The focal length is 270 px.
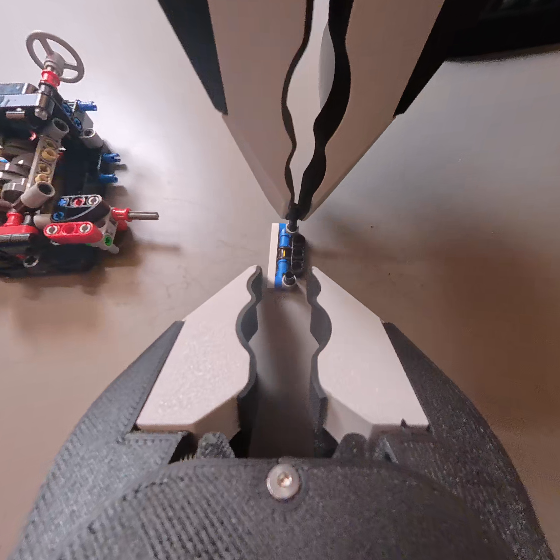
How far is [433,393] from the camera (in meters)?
0.069

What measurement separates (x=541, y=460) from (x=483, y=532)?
13.1 cm

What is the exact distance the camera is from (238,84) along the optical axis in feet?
0.284

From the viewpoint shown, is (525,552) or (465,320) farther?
(465,320)

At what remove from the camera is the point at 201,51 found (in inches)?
3.13

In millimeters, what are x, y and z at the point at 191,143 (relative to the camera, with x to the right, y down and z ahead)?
(-59, -90, 190)

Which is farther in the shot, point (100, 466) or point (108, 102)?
point (108, 102)

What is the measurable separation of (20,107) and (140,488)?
6.92 inches

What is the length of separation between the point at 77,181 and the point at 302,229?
13.2cm

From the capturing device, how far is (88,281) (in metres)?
0.157

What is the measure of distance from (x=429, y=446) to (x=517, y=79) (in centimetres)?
27.5

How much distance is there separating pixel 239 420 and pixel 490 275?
162 mm

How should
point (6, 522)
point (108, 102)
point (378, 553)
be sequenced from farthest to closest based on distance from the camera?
point (108, 102) > point (6, 522) > point (378, 553)

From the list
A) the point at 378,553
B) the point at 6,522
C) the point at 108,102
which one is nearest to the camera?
the point at 378,553

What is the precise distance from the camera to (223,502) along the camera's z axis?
4.5 centimetres

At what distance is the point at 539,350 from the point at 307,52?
0.251 metres

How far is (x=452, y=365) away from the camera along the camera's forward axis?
138 millimetres

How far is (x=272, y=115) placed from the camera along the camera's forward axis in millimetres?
95

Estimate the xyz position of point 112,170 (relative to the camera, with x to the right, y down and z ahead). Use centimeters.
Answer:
(-10.8, -7.0, 18.3)

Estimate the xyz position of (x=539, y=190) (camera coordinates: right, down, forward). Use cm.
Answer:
(16.5, -5.6, 17.3)

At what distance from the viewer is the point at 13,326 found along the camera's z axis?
0.149m

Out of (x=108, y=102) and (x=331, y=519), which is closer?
(x=331, y=519)

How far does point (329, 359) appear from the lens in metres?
0.079
